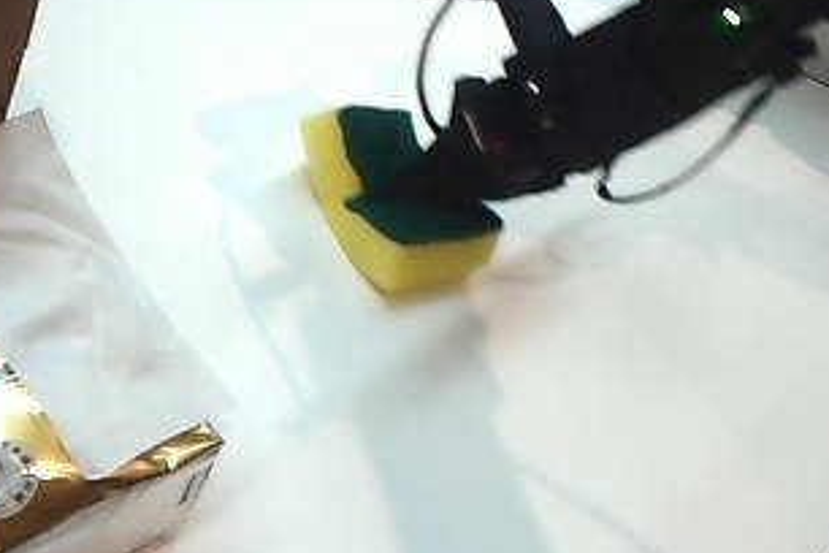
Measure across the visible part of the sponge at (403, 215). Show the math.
Physical size ≈ 10.6 cm
Edge pixels: (314, 115), (460, 279)
Apparent size = √((460 − 314)² + (279 − 115)²) = 220 px
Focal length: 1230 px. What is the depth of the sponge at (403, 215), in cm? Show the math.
Distance from the camera = focal length × physical size ÷ apparent size = 1230 × 10.6 ÷ 220 = 59.3 cm
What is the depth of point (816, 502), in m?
0.60
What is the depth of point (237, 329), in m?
0.52
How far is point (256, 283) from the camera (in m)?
0.54
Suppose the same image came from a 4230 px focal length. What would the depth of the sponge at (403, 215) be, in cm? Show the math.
Distance from the camera = focal length × physical size ÷ apparent size = 4230 × 10.6 ÷ 220 = 203.8 cm
